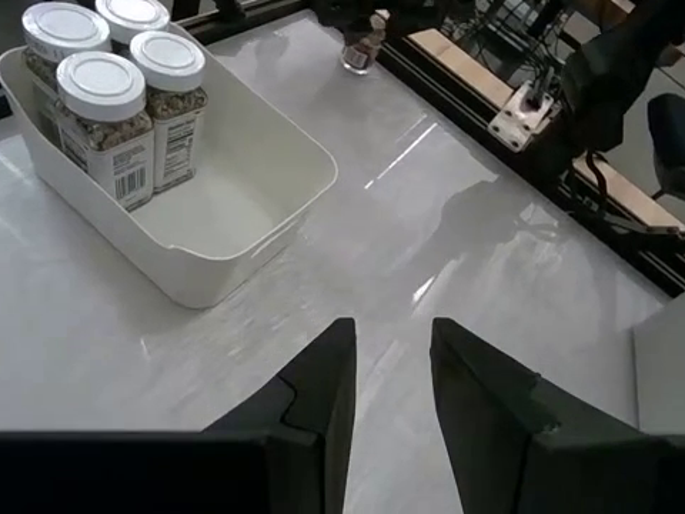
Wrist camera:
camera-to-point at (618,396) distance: 42cm
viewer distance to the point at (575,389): 41cm
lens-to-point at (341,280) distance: 38cm
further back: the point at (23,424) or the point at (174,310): the point at (174,310)
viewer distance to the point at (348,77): 54cm
